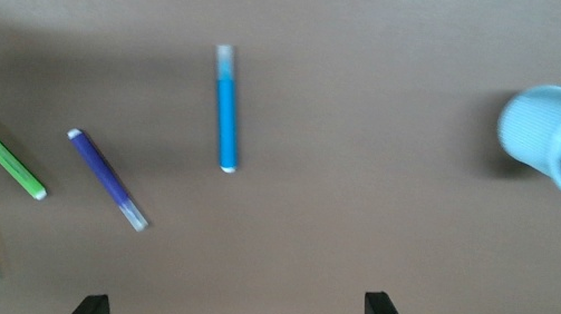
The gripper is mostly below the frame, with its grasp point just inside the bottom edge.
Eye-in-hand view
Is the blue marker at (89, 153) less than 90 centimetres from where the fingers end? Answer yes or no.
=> Yes
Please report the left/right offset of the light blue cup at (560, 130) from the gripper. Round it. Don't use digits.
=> Twenty-four centimetres right
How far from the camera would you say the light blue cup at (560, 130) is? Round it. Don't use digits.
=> Thirty-four centimetres
